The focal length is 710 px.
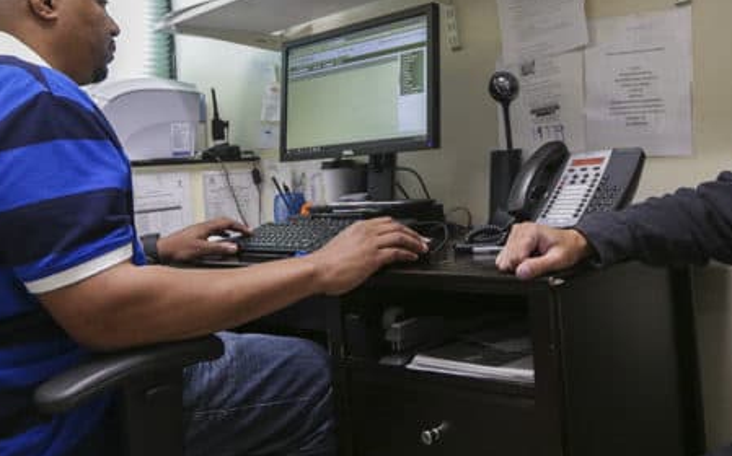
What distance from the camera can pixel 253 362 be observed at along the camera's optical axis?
4.12ft

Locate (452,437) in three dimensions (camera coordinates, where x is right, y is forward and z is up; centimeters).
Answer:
(14, 115, -33)

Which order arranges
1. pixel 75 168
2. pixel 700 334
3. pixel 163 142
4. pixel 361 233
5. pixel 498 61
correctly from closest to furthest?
pixel 75 168 → pixel 361 233 → pixel 700 334 → pixel 498 61 → pixel 163 142

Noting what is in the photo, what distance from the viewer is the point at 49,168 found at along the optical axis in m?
0.97

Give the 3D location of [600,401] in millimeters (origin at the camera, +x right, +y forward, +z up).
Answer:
(371, 1097, -270)

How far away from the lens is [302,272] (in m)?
1.13

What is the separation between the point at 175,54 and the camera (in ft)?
8.80

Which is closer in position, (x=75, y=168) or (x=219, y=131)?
(x=75, y=168)

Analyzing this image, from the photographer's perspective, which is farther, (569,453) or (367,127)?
(367,127)

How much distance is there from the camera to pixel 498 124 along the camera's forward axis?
1725mm

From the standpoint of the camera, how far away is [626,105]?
1487mm

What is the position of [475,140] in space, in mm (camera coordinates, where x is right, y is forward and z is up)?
(285, 1780, 226)

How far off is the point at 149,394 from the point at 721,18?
49.0 inches

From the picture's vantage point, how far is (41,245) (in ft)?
3.12

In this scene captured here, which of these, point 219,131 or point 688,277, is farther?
point 219,131

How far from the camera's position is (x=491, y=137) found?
1742 millimetres

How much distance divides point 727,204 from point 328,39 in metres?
1.04

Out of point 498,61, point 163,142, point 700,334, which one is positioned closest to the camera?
point 700,334

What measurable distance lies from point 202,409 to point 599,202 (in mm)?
766

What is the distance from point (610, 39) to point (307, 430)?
1028 mm

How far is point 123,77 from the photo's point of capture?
8.31 ft

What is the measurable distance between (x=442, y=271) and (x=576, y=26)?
0.75m

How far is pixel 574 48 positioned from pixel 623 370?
0.76 metres
